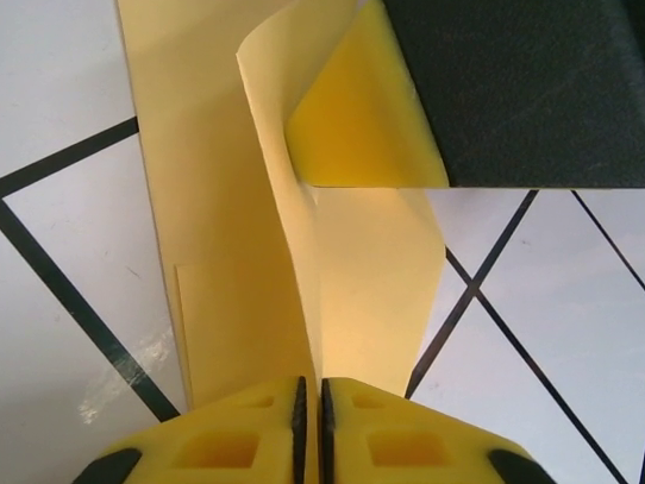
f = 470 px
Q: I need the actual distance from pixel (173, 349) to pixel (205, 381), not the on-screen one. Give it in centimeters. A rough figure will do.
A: 1 cm.
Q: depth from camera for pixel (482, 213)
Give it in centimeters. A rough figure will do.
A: 18 cm.
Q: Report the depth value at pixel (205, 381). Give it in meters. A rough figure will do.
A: 0.10 m.
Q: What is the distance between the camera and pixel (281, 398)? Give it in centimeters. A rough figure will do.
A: 8 cm.
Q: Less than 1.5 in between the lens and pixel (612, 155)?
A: No.
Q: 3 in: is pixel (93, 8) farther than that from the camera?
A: Yes.
